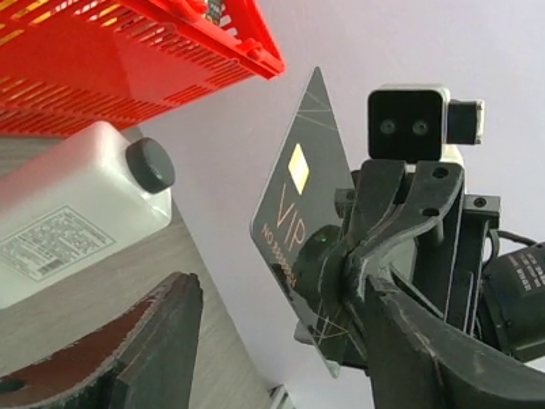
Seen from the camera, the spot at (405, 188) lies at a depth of 257 mm.
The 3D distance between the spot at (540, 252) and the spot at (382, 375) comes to 218 mm.
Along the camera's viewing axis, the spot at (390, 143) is 301 mm out.
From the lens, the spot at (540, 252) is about 303 mm away.
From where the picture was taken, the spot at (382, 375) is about 128 mm away.
